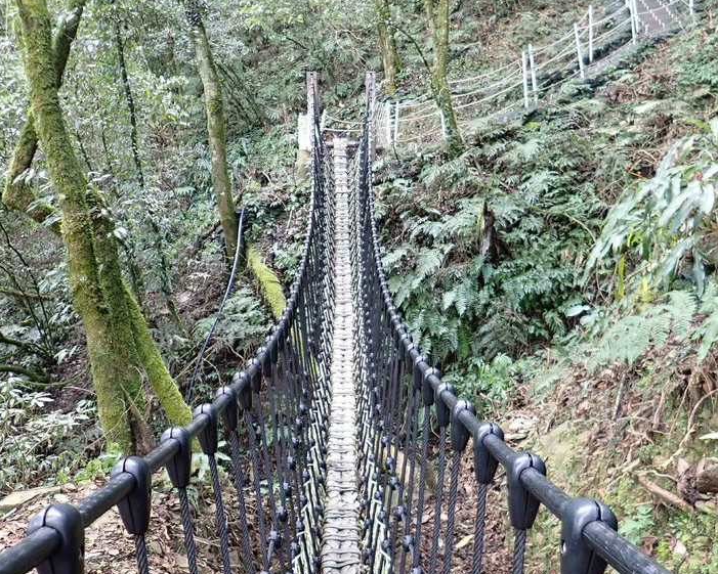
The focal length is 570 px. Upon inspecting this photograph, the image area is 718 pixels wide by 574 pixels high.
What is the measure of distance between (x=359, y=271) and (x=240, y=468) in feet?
12.3

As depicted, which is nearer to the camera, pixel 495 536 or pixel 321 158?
pixel 495 536

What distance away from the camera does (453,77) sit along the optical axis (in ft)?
36.1

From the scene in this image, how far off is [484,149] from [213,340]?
11.3 feet

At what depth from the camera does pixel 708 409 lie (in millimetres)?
2143

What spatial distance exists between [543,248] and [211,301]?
353 centimetres

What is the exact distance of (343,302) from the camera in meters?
4.75

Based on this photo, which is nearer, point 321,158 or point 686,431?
point 686,431

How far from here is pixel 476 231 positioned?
16.5ft

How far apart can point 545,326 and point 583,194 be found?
4.43ft

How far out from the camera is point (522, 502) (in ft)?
2.46

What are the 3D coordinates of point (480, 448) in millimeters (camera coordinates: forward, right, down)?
(907, 194, 259)

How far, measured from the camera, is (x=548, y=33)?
11131 mm

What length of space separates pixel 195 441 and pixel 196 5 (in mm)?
4351

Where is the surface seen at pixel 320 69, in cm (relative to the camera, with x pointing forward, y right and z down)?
(1278, -87, -487)

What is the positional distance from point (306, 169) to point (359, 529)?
21.3ft

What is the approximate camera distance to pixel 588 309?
3728 millimetres

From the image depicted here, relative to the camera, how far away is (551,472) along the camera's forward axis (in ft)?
9.06

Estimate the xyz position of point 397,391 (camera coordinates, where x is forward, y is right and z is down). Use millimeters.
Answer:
(1938, 133, 357)

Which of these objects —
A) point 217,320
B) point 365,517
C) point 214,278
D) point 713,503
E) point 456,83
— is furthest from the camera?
point 456,83

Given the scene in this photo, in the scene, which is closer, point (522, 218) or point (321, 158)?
point (522, 218)

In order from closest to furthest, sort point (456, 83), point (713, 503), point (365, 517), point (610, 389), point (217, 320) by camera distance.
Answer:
point (713, 503) → point (365, 517) → point (610, 389) → point (217, 320) → point (456, 83)

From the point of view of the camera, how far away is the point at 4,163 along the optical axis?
4.43 metres
